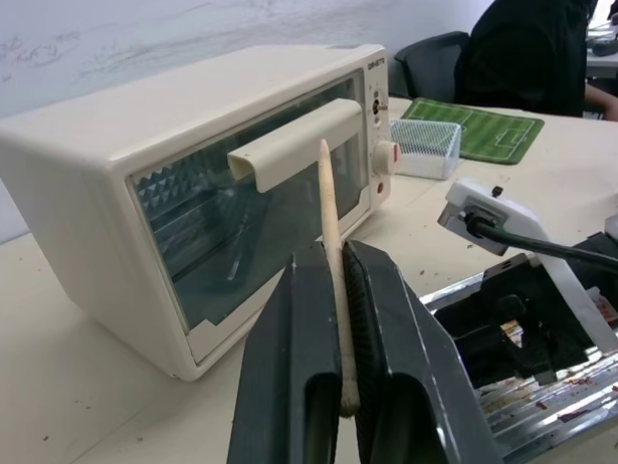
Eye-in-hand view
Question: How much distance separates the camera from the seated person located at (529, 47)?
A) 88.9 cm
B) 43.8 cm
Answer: A) 88.9 cm

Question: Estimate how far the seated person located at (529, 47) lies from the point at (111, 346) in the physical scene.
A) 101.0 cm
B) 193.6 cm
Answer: A) 101.0 cm

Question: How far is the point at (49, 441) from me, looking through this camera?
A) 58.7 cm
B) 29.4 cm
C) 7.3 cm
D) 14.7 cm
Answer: B) 29.4 cm

